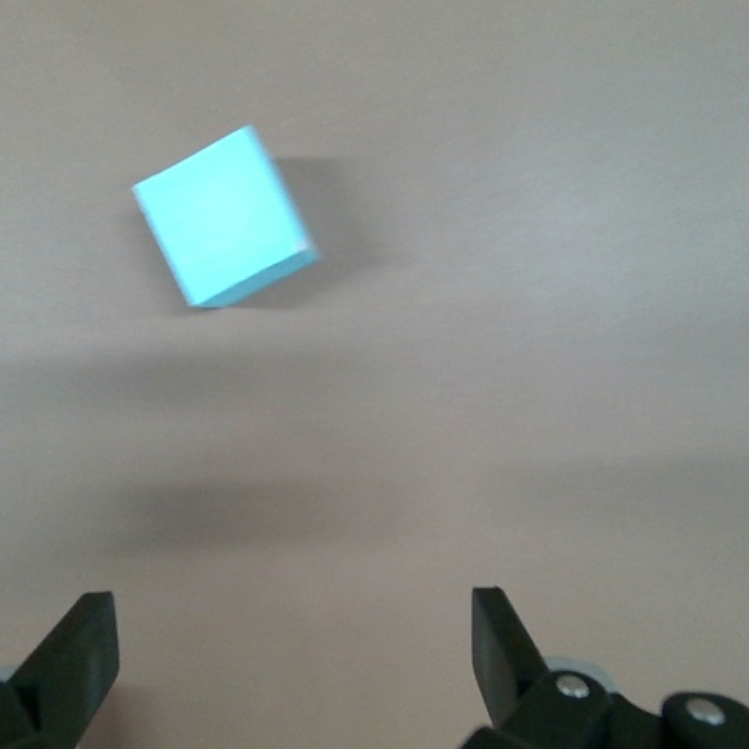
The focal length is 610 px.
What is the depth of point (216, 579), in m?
0.36
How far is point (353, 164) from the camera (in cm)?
32.6
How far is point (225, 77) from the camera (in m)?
0.33
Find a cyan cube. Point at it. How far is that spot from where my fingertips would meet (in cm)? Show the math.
Where the fingertips would meet: pixel (296, 596), depth: about 16.4 cm
Cyan cube: pixel (225, 216), depth: about 27.4 cm
Forward = object depth - fingertip depth = 27.4 - 16.4 = 11.0 cm
Right of the fingertips: about -3.9 cm
Down from the fingertips: about -13.3 cm
Total distance = sqrt(forward^2 + right^2 + down^2) = sqrt(11.0^2 + (-3.9)^2 + (-13.3)^2) = 17.7 cm
